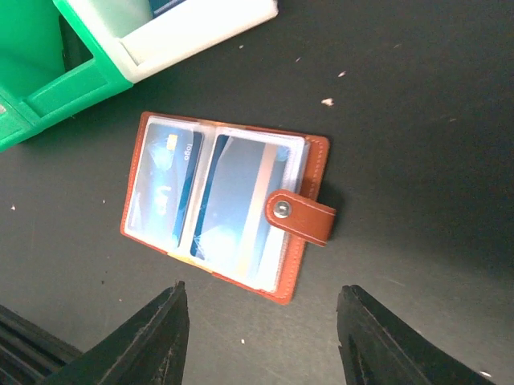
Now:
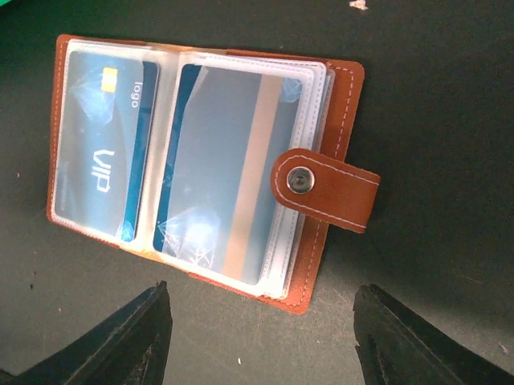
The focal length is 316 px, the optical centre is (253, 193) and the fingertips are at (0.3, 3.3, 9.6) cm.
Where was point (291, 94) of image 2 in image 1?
[282, 156]
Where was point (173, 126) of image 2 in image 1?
[209, 173]
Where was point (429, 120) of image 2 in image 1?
[369, 176]
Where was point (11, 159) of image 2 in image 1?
[101, 190]
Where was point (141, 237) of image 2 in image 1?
[183, 246]
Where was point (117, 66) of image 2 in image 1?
[177, 133]
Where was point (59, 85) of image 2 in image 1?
[139, 143]
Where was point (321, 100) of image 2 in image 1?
[300, 160]
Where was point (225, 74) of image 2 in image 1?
[243, 141]
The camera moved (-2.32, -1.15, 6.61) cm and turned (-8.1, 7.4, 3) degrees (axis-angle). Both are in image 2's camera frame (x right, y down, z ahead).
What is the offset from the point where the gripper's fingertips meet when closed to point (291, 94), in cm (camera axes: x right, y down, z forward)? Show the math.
In image 1: (282, 156)
Lens distortion: small
Without the rotation = (282, 156) rotated by (8.1, -7.4, -3) degrees = (238, 109)
Shift in x = 238 - 291 = -53 px
Pixels from centre = 238 - 253 = -15 px
Depth = (focal length * move right - pixels from centre * move ahead) / shift = (316 * (-2.32) - (-15) * 6.61) / (-53) = (-733.12 - (-99.15)) / (-53) = -633.97 / (-53) = 12.0 cm
Right of the camera = (x - centre x) * depth / focal length = (291 - 253) * 12.0 / 316 = 1.4 cm
Down from the camera = (y - centre y) * depth / focal length = (94 - 193) * 12.0 / 316 = -3.8 cm
From the fingertips = (right, down, depth) - fingertips = (1.4, -3.8, 12.0) - (0.3, 3.3, 9.6) = (1.1, -7.1, 2.4) cm
Would the fingertips close on that exact spot? no
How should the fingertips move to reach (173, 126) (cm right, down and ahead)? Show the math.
In image 1: (209, 173)
Lens distortion: small
Without the rotation = (209, 173) rotated by (8.1, -7.4, -3) degrees = (163, 130)
Shift in x = 163 - 173 = -10 px
Pixels from centre = 163 - 253 = -90 px
Depth = (focal length * move right - pixels from centre * move ahead) / shift = (316 * (-2.32) - (-90) * 6.61) / (-10) = (-733.12 - (-594.9)) / (-10) = -138.22 / (-10) = 13.8 cm
Right of the camera = (x - centre x) * depth / focal length = (173 - 253) * 13.8 / 316 = -3.5 cm
Down from the camera = (y - centre y) * depth / focal length = (126 - 193) * 13.8 / 316 = -2.9 cm
From the fingertips = (right, down, depth) - fingertips = (-3.5, -2.9, 13.8) - (0.3, 3.3, 9.6) = (-3.8, -6.2, 4.2) cm
Would the fingertips close on that exact spot? no
